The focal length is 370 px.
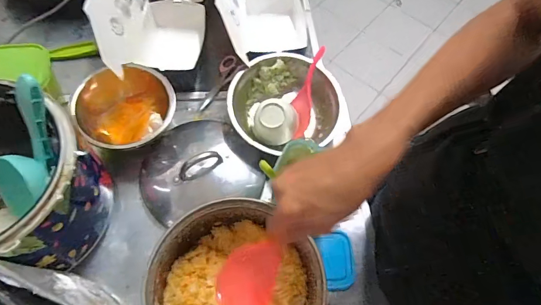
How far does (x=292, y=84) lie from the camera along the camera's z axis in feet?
2.447

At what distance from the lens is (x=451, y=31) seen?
6.954 feet

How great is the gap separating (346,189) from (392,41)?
1.896 metres

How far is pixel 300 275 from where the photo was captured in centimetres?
56.6

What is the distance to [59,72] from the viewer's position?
744 millimetres

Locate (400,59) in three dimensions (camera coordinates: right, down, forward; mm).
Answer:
(680, -484, 1920)

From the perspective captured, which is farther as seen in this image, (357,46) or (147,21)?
(357,46)

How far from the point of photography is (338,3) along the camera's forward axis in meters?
2.416

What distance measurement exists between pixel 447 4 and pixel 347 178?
2.253 m

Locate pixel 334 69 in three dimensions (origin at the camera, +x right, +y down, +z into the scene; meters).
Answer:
(0.327, -0.423, 1.876)

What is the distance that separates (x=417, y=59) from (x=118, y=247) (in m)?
1.799

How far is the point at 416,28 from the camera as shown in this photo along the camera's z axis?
2.127 meters

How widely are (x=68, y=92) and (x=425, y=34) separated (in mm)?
1917

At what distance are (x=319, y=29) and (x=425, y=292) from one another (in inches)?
82.68

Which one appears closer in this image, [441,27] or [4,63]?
[4,63]

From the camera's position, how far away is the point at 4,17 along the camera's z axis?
82.0cm

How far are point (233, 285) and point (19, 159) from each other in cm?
34.4

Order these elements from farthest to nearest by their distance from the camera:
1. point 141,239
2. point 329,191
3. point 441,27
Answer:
point 441,27 > point 141,239 > point 329,191

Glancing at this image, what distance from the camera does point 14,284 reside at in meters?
0.371

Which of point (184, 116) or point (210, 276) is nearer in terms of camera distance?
point (210, 276)

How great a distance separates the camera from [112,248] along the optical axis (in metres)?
0.614

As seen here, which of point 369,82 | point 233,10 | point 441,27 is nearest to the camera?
point 233,10

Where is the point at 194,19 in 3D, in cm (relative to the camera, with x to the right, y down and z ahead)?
(-16.7, -29.3, 80.9)
